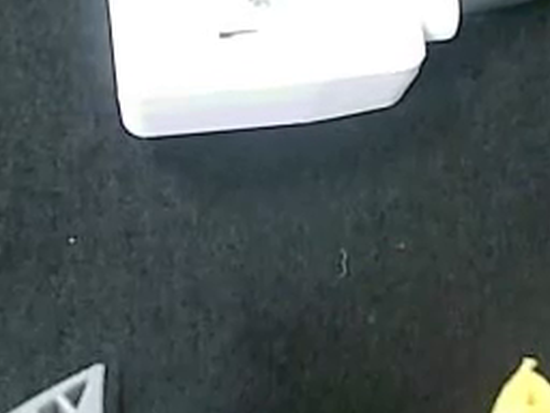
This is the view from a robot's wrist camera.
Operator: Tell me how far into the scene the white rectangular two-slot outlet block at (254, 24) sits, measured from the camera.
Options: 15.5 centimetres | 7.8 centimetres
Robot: 15.5 centimetres
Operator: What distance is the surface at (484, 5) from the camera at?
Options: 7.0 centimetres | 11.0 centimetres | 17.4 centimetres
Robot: 17.4 centimetres
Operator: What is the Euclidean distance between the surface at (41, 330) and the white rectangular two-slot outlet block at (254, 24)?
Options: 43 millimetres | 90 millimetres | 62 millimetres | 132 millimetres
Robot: 62 millimetres
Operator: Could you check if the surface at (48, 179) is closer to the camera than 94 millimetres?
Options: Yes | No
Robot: No
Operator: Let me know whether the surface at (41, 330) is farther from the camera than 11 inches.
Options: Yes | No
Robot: No
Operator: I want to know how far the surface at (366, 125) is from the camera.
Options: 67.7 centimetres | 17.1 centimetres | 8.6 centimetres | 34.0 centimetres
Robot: 17.1 centimetres
